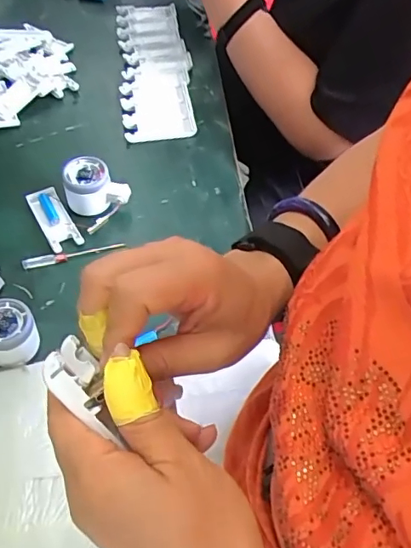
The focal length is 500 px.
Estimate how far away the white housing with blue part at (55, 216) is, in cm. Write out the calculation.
Edge pixels: (31, 193), (62, 252)
Physical size across the view ≈ 8.5 cm
Apparent size = √((62 - 31)² + (252 - 193)²) = 67 px
Distance from the camera = focal length × physical size / apparent size = 500 × 8.5 / 67 = 63.4 cm
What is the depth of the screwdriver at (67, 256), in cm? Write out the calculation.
Edge pixels: (22, 265), (125, 245)
Physical size across the view ≈ 13.0 cm
Apparent size = √((125 - 22)² + (265 - 245)²) = 105 px
Distance from the camera = focal length × physical size / apparent size = 500 × 13.0 / 105 = 61.9 cm
